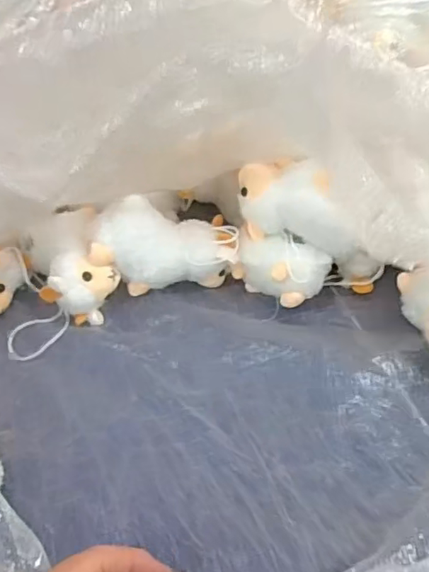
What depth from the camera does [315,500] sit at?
363 mm

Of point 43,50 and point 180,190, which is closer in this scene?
point 43,50

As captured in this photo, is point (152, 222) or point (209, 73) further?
point (152, 222)

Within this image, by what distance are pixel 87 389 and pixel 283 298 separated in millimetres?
179

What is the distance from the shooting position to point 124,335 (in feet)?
1.560

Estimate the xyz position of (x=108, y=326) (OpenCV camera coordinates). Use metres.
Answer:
(-0.091, 0.035, 0.483)

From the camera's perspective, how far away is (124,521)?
350 millimetres

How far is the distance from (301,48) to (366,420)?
0.836 feet

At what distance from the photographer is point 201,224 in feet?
1.634

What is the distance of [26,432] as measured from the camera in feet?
1.296

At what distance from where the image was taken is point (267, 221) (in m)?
0.474

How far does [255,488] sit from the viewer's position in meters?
0.368

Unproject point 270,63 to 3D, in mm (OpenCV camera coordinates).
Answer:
(34, -135, 351)

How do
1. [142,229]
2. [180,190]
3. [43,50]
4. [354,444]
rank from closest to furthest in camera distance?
[43,50] < [354,444] < [142,229] < [180,190]

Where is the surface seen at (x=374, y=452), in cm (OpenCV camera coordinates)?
(11.3, 11.7, 39.1)

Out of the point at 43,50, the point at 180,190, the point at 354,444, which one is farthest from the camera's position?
the point at 180,190

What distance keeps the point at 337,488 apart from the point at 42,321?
27.6 cm

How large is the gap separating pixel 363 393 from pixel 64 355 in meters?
0.239

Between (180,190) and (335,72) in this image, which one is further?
(180,190)

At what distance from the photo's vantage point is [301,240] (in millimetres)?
481

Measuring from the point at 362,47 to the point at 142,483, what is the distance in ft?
1.034

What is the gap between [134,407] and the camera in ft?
1.372

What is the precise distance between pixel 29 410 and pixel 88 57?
0.812 ft
